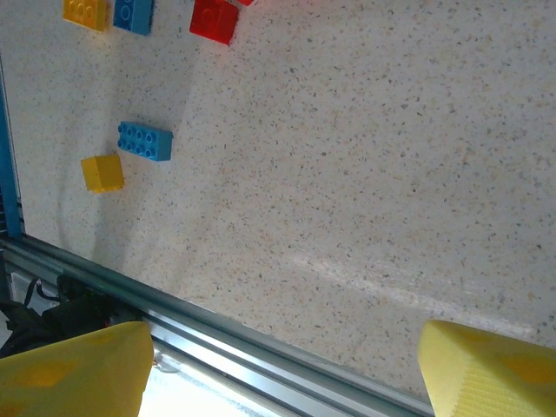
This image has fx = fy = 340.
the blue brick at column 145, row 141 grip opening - 3.2 cm
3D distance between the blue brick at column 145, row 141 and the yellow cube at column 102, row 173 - 8.3 cm
